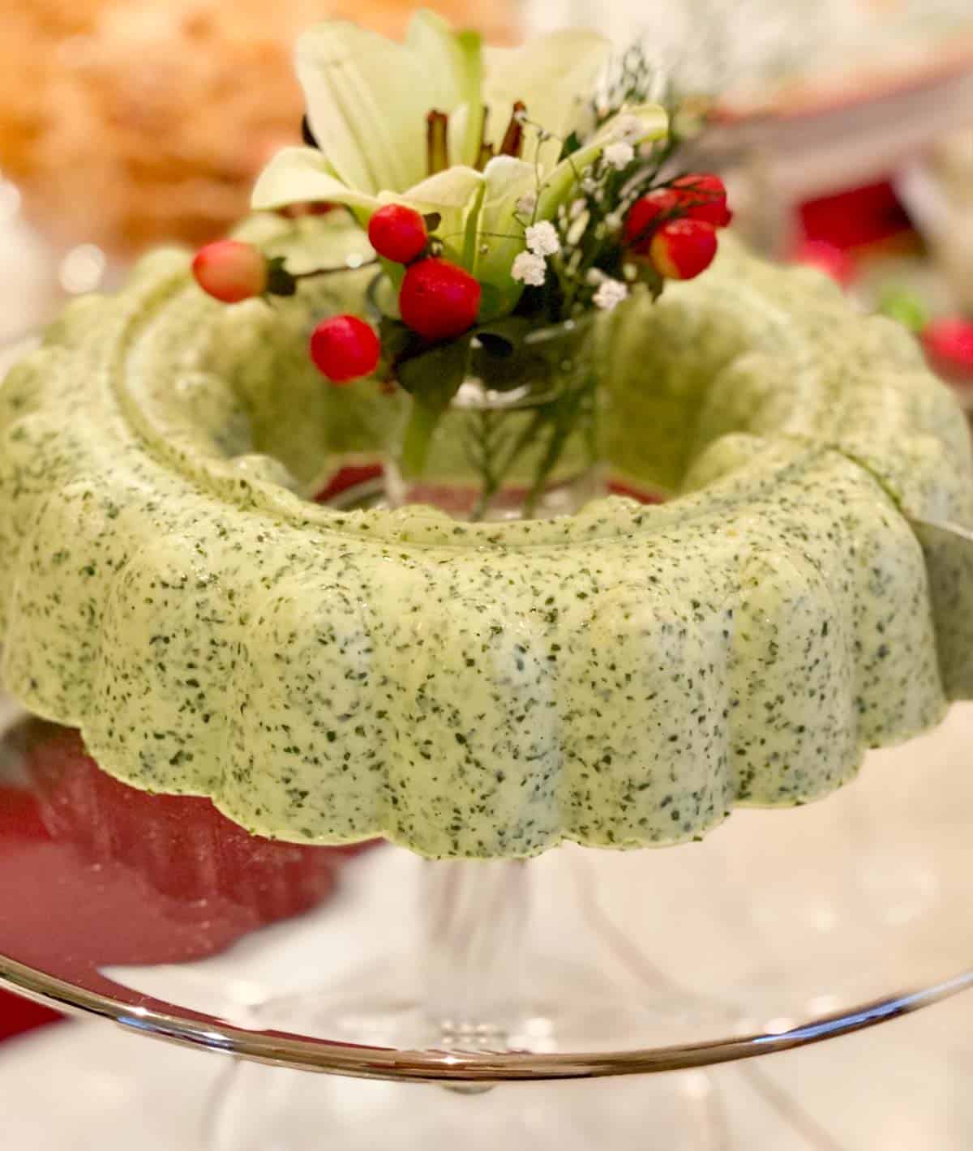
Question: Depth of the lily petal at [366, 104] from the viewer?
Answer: approx. 48.7 centimetres

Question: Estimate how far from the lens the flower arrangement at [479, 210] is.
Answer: approx. 46.5 centimetres

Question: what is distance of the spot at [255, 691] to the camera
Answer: approx. 44.8 centimetres

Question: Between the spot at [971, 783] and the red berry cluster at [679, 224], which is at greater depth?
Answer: the spot at [971, 783]

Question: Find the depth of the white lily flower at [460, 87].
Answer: approx. 49.6 centimetres

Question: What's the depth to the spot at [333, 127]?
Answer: approx. 48.4 centimetres

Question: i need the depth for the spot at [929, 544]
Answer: approx. 48.6 centimetres

